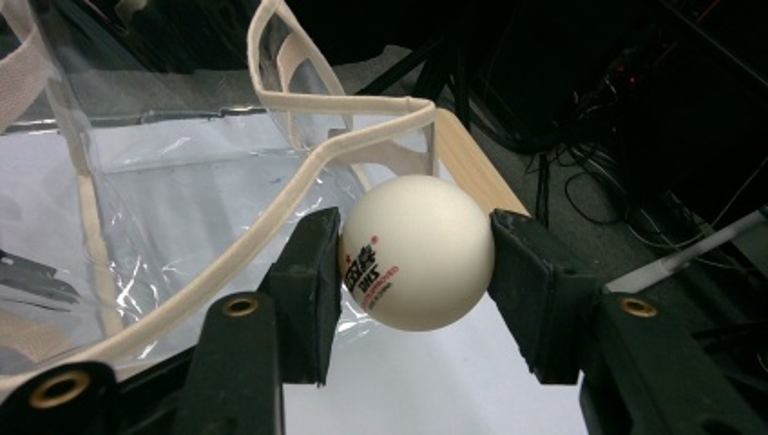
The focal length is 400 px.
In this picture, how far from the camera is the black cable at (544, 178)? 159.1 centimeters
